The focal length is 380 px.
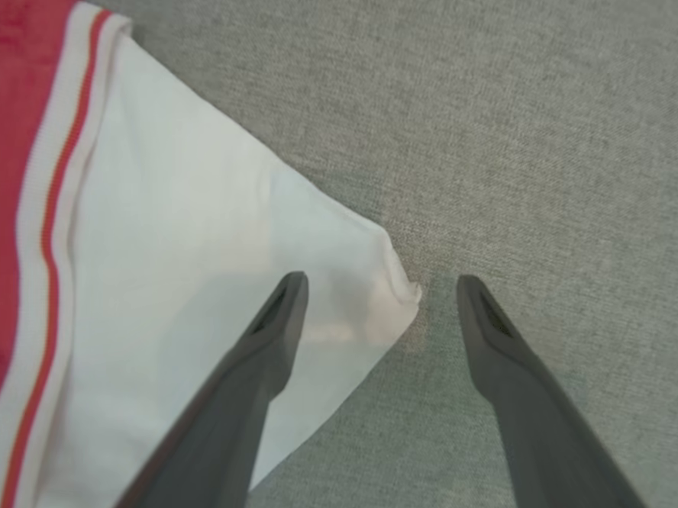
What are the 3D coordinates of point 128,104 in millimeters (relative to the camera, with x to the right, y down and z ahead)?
(-64, -45, 117)

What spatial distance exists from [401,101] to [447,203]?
3.7 cm

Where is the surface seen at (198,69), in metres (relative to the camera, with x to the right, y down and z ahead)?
(-0.044, -0.058, 0.120)

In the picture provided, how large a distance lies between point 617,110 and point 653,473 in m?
0.138

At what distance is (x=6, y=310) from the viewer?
4.81 inches

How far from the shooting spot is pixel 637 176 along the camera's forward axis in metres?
0.122

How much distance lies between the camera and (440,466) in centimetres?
13.2

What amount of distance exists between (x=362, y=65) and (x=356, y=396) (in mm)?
110

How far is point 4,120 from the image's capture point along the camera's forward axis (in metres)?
0.116

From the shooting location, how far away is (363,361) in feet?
0.419

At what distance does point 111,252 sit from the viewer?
122mm

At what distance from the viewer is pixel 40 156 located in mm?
118

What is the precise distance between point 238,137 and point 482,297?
0.287ft

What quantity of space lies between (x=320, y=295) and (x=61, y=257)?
82 millimetres

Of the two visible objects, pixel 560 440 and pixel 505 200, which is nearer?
pixel 560 440

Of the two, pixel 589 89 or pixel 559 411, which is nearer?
pixel 559 411

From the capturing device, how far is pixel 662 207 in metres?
0.123

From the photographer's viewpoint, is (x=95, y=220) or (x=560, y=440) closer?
(x=560, y=440)

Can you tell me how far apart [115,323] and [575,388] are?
159mm

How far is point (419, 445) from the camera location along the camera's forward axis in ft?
0.429

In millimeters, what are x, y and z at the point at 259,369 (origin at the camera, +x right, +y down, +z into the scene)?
(-16, 24, 79)
